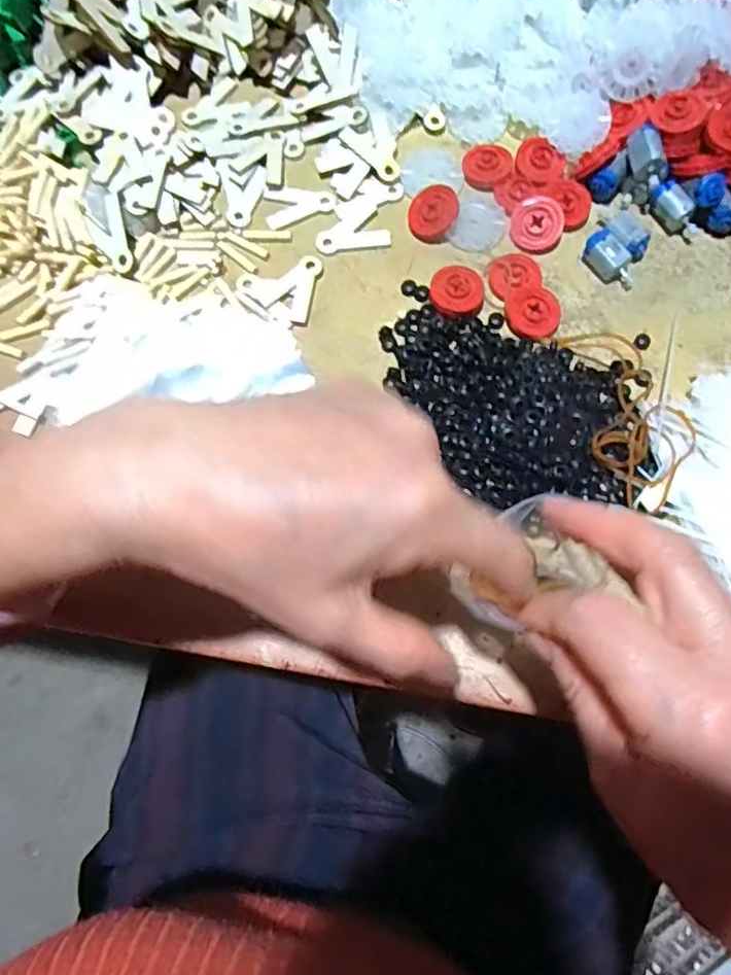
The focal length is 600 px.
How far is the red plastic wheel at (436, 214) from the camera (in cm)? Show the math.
Edges: (433, 184), (433, 243)
Physical span: about 3.7 cm
Span in the image = 243 - 184 = 59 px
Depth = focal length * physical span / span in the image = 600 * 3.7 / 59 = 37.6 cm
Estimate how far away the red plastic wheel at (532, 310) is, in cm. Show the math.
Edges: (504, 313), (561, 313)
Physical span: about 3.4 cm
Span in the image = 561 - 504 = 57 px
Depth = focal length * physical span / span in the image = 600 * 3.4 / 57 = 35.8 cm
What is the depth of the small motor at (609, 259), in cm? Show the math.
Edges: (587, 240), (630, 285)
Physical span: about 3.9 cm
Span in the image = sqrt((630 - 587)^2 + (285 - 240)^2) = 62 px
Depth = focal length * physical span / span in the image = 600 * 3.9 / 62 = 37.7 cm
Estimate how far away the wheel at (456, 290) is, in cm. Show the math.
Edges: (428, 290), (484, 290)
Physical span: about 3.4 cm
Span in the image = 484 - 428 = 56 px
Depth = focal length * physical span / span in the image = 600 * 3.4 / 56 = 36.4 cm
